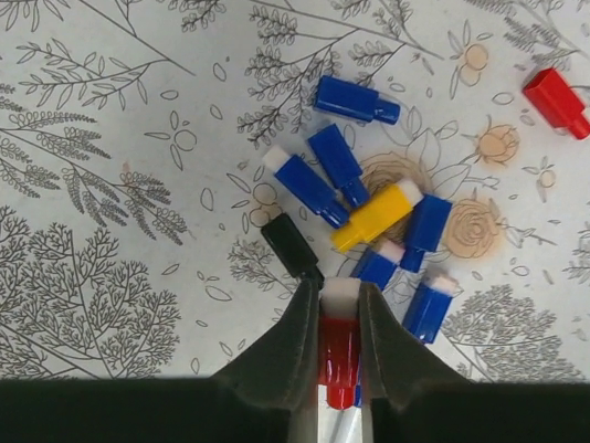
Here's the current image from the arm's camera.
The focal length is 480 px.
(1) Gripper needs to go left or right to reach the flowered cloth at column 46, row 186?
Solution: Left.
(2) Would a 3.3 centimetres advance of the TCP along its approach vector fall short of the flowered cloth at column 46, row 186? (yes/no)
Solution: Yes.
(3) how far from the red cap at column 338, row 354 are the gripper tips right now
(in cm)
Solution: 2.6 centimetres.
